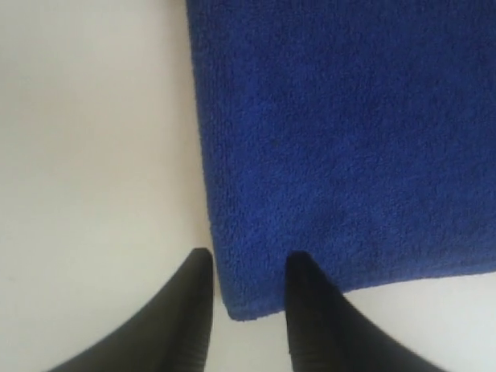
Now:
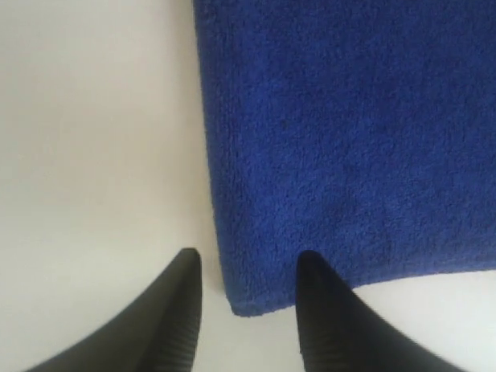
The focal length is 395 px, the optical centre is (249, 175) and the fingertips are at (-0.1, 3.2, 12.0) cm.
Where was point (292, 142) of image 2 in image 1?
[281, 159]
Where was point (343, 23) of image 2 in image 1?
[328, 49]
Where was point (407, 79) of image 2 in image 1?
[389, 98]
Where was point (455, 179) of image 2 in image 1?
[438, 189]
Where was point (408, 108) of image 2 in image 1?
[391, 124]
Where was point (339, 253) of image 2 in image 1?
[328, 260]
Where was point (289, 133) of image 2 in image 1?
[279, 151]
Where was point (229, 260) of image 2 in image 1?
[224, 268]
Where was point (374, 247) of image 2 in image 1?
[361, 255]
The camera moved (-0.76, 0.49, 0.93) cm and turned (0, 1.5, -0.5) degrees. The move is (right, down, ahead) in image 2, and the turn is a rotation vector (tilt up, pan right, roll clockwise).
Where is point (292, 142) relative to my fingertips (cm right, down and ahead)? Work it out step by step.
Match in image 1: (281, 159)
Lens distortion: small
Without the rotation = (281, 159) rotated by (0, -1.5, 0.5) degrees = (271, 159)
Parallax in x = 271 - 292 = -21 px
Pixels from centre = 271 - 249 = 22 px
Depth = (focal length × move right - pixels from centre × move ahead) / parallax = (395 × (-0.76) - 22 × 0.93) / (-21) = (-300.2 - 20.46) / (-21) = -320.66 / (-21) = 15.3 cm
Right of the camera = (x - centre x) × depth / focal length = (292 - 249) × 15.3 / 395 = 1.7 cm
Down from the camera = (y - centre y) × depth / focal length = (142 - 175) × 15.3 / 395 = -1.3 cm
From the fingertips = (right, down, depth) - fingertips = (1.7, -1.3, 15.3) - (-0.1, 3.2, 12.0) = (1.8, -4.5, 3.3) cm
Between the fingers? no
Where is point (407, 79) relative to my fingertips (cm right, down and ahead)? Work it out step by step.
Match in image 1: (389, 98)
Lens distortion: small
Without the rotation = (389, 98) rotated by (0, -1.5, 0.5) degrees = (378, 100)
Parallax in x = 378 - 407 = -29 px
Pixels from centre = 378 - 249 = 129 px
Depth = (focal length × move right - pixels from centre × move ahead) / parallax = (395 × (-0.76) - 129 × 0.93) / (-29) = (-300.2 - 119.97) / (-29) = -420.17 / (-29) = 14.5 cm
Right of the camera = (x - centre x) × depth / focal length = (407 - 249) × 14.5 / 395 = 5.8 cm
Down from the camera = (y - centre y) × depth / focal length = (79 - 175) × 14.5 / 395 = -3.5 cm
From the fingertips = (right, down, depth) - fingertips = (5.8, -3.5, 14.5) - (-0.1, 3.2, 12.0) = (5.9, -6.7, 2.5) cm
Between the fingers? no
